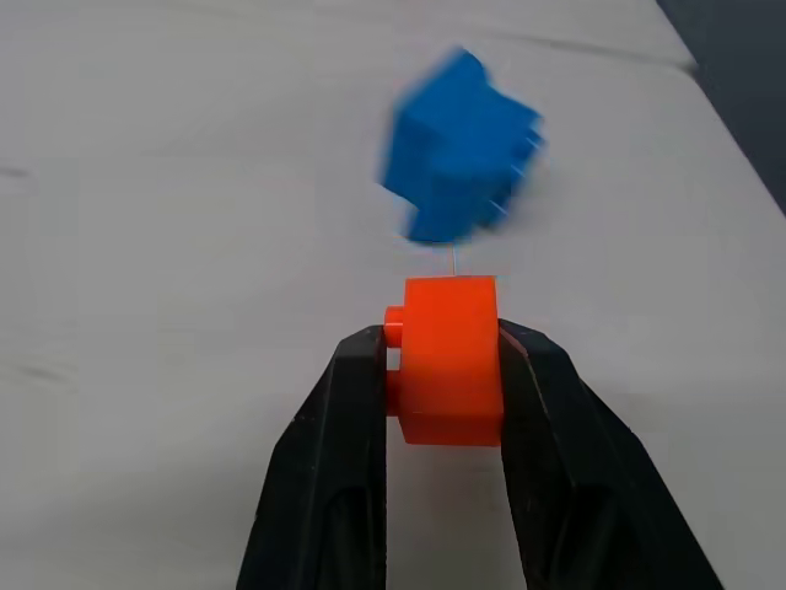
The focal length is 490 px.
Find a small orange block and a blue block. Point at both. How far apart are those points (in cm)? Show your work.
Small orange block: at (446, 387), depth: about 8.4 cm
Blue block: at (464, 141), depth: about 15.1 cm
Gap across the image: about 6.6 cm
Depth gap = 15.1 - 8.4 = 6.7 cm
Distance = sqrt(gap across the image^2 + depth gap^2) = sqrt(6.6^2 + 6.7^2) = 9.4 cm
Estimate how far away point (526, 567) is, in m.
0.07
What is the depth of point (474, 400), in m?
0.08
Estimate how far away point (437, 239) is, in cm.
16.3
